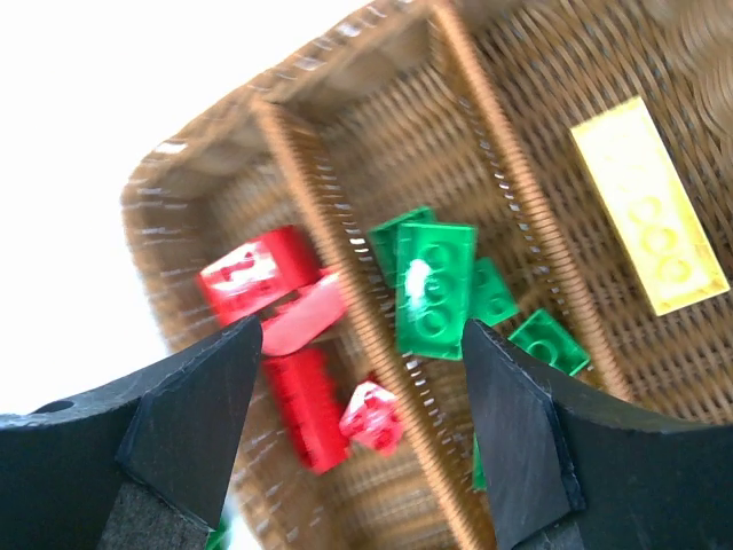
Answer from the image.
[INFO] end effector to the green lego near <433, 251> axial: 0.062m
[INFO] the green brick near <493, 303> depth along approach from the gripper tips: 0.049m
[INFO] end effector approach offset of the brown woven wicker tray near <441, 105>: 0.136m
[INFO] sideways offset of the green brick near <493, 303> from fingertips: 0.063m right
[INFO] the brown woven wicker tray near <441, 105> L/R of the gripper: right
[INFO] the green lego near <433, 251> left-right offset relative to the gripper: 0.032m right
